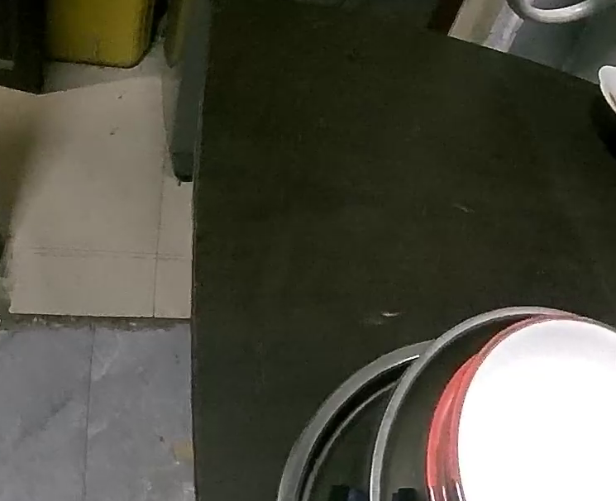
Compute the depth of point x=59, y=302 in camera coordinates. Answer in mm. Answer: 1079
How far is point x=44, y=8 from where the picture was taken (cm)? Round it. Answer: 138
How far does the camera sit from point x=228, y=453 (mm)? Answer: 204
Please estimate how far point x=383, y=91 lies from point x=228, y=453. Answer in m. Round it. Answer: 0.27
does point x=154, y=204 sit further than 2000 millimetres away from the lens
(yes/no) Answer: No.
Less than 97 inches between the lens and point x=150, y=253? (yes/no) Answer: Yes.
